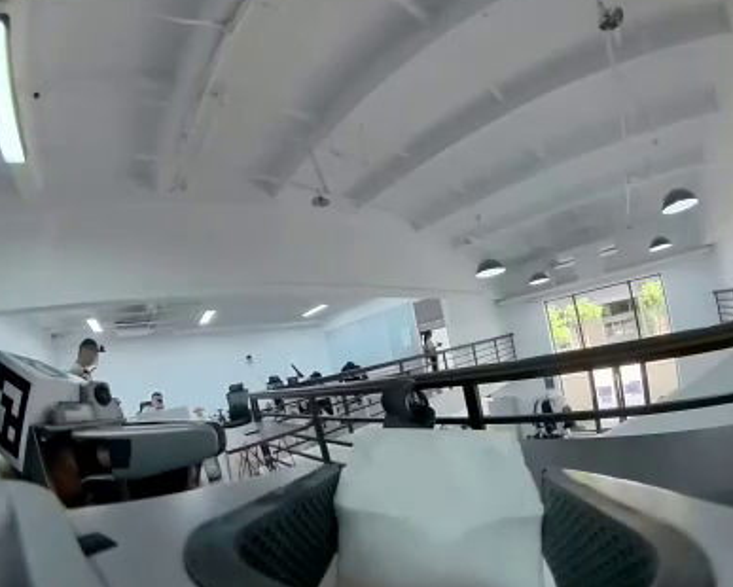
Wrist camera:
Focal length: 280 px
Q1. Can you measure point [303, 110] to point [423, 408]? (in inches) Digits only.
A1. 126.3

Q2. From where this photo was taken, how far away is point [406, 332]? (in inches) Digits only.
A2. 250.0

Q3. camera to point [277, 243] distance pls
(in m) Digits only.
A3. 4.198

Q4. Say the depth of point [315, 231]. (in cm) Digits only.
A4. 460.9

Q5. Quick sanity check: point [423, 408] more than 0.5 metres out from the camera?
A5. Yes

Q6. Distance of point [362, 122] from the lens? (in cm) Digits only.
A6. 334.2

